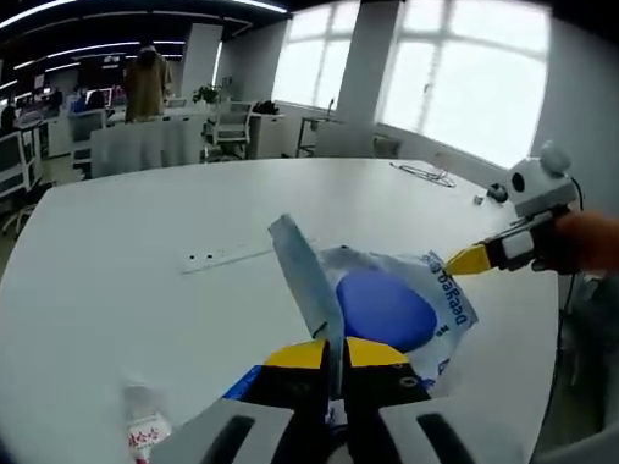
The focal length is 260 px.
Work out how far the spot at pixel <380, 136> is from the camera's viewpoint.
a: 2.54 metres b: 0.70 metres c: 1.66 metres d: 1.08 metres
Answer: a
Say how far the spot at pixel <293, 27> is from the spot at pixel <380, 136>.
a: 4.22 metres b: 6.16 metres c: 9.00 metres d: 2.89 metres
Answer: d
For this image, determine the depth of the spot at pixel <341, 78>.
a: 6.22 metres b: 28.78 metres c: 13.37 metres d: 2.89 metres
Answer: d
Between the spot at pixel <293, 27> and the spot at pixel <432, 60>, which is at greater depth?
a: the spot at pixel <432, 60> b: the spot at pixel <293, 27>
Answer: b
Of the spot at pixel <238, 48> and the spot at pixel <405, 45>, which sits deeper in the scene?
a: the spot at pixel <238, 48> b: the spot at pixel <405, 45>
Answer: a
